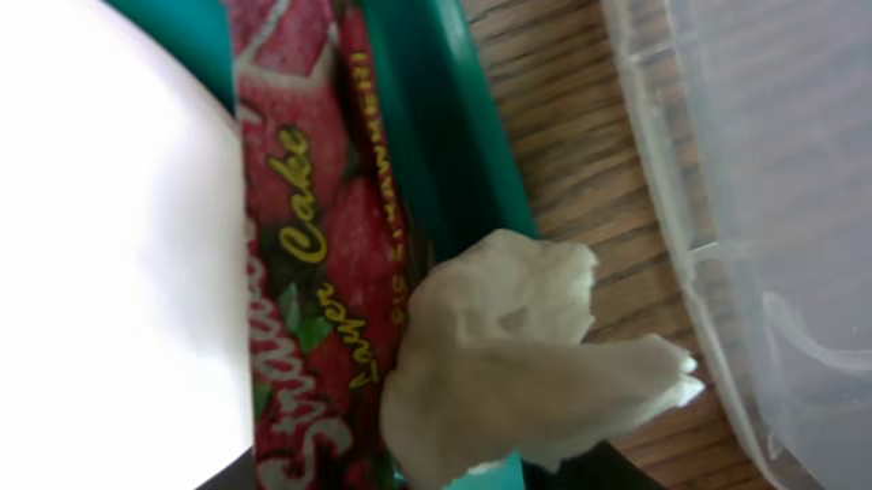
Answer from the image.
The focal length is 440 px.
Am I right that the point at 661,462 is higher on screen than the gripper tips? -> No.
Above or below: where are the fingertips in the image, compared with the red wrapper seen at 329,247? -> Below.
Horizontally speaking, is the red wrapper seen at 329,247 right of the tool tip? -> No.
